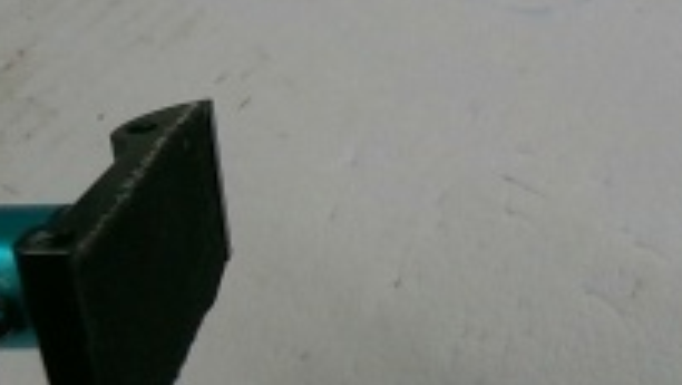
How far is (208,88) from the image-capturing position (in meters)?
0.231

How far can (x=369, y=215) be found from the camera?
191 mm

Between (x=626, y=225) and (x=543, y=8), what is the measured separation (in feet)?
0.292

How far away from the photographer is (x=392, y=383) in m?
0.162

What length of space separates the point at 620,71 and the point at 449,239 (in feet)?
0.259

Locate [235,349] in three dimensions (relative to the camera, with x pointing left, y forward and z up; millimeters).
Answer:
(24, 173, -36)

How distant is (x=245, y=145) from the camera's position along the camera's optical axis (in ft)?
0.699

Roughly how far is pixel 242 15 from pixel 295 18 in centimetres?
1.9

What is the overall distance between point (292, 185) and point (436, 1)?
8.8 cm

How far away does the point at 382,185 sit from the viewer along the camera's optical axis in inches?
7.74

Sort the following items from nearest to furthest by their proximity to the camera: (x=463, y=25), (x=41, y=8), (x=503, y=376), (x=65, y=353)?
(x=65, y=353) → (x=503, y=376) → (x=463, y=25) → (x=41, y=8)

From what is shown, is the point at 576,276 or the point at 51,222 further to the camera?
the point at 576,276

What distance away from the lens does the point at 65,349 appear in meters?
0.077

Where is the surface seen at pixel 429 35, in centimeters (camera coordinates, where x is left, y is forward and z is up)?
(-2.9, 23.2, 5.1)

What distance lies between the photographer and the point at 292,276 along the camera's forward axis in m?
0.183

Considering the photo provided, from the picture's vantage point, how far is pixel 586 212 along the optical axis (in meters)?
0.181

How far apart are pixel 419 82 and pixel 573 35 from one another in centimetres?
5.2

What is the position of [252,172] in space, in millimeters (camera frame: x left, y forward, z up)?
(24, 207, 6)

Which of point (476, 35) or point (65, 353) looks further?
point (476, 35)

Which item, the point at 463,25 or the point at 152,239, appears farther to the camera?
the point at 463,25

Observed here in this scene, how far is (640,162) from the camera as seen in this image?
18.9 cm

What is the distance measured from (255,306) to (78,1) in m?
0.150

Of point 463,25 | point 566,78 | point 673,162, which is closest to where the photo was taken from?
point 673,162
